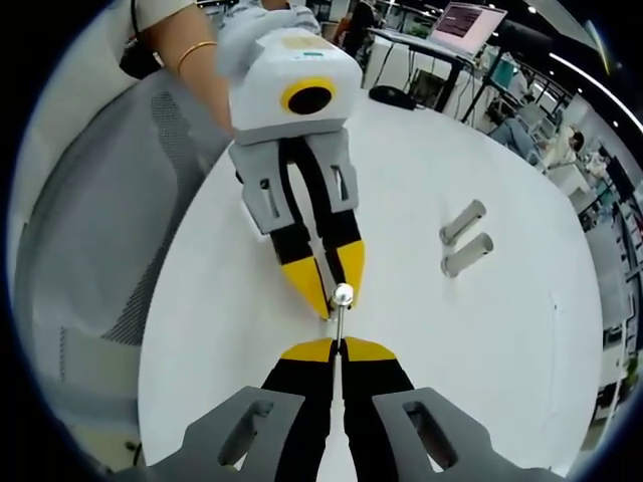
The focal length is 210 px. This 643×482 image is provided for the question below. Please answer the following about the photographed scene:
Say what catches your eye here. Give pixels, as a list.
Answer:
- thin cotter pin (341,323)

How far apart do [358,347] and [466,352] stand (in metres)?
0.157

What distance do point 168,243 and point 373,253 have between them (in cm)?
26.7

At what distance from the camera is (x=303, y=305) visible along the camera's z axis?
0.576ft

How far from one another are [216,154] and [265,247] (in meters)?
0.180

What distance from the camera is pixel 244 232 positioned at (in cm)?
19.9

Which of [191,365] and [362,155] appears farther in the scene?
[362,155]

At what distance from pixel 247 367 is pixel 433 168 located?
34.9 cm

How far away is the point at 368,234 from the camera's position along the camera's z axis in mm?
217

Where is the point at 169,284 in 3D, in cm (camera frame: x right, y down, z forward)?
(-16.0, 3.9, 16.2)

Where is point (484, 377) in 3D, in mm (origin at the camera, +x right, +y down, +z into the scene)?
(169, 146, 155)

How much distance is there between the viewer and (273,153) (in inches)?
4.66

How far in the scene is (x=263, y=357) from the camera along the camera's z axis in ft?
0.492

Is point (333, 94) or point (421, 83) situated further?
point (421, 83)

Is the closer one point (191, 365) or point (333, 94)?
point (333, 94)

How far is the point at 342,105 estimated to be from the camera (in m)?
0.093

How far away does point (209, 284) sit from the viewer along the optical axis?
0.559ft

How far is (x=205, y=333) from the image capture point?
150 mm
